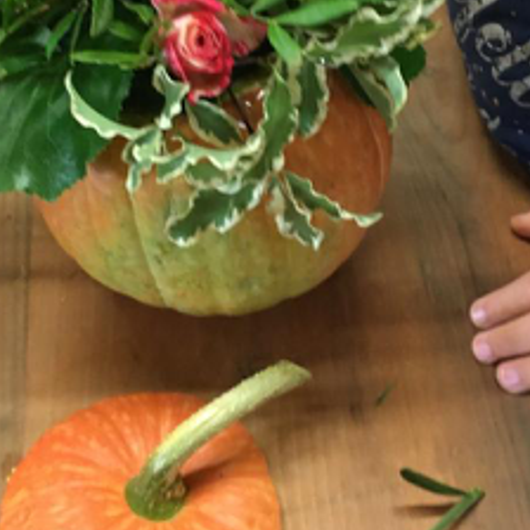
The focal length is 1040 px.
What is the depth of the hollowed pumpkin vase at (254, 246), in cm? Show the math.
Edges: (55, 242), (392, 137)
True size ≈ 16.2 cm
Size in the image = sqrt((392 - 55)^2 + (242 - 137)^2) = 353 px
Depth = focal length * true size / size in the image = 1040 * 16.2 / 353 = 47.7 cm
